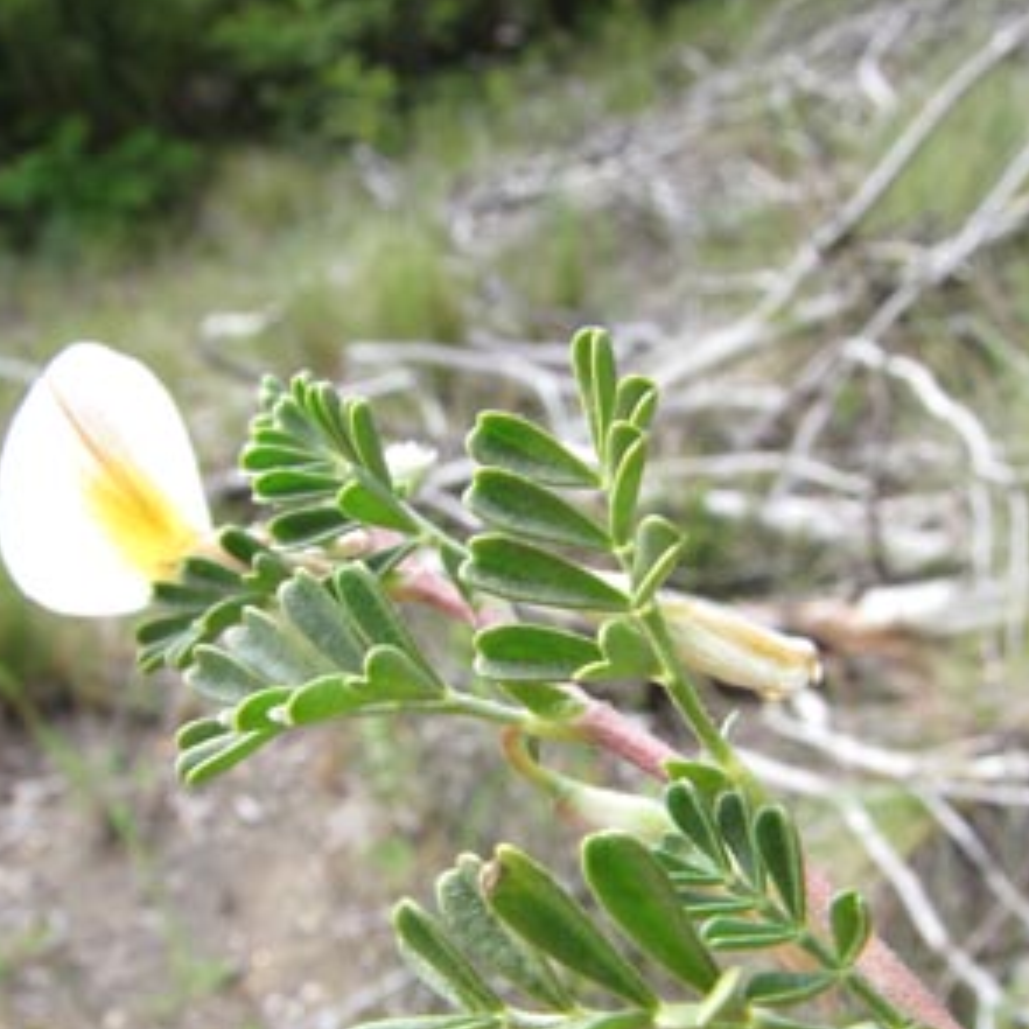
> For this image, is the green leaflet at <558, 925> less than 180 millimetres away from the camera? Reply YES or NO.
YES.
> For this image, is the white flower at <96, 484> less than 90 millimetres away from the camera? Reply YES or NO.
NO.
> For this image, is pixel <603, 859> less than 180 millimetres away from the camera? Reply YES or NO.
YES.
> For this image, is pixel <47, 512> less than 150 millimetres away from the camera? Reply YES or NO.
YES.
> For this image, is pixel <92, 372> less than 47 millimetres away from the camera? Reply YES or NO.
NO.
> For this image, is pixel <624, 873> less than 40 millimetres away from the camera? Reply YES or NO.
NO.
